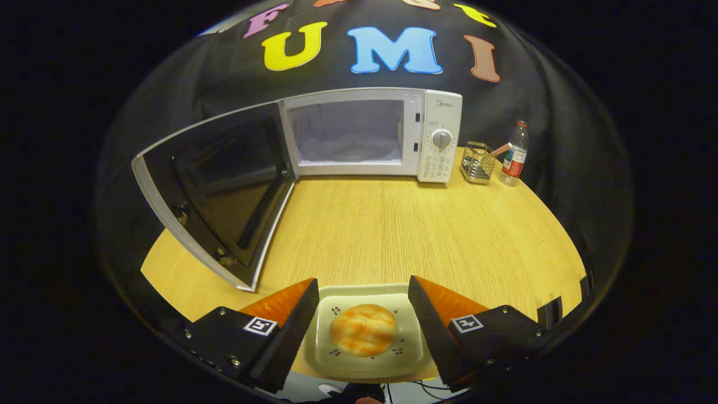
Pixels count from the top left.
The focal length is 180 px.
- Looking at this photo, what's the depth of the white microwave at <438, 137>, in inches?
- 13in.
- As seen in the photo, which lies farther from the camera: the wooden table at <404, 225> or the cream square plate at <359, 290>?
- The wooden table.
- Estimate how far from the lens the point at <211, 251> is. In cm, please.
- 14cm.
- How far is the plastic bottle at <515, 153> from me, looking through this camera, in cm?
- 34cm.
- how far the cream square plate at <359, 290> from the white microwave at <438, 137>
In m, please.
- 0.34m.
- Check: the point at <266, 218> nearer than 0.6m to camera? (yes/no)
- Yes.
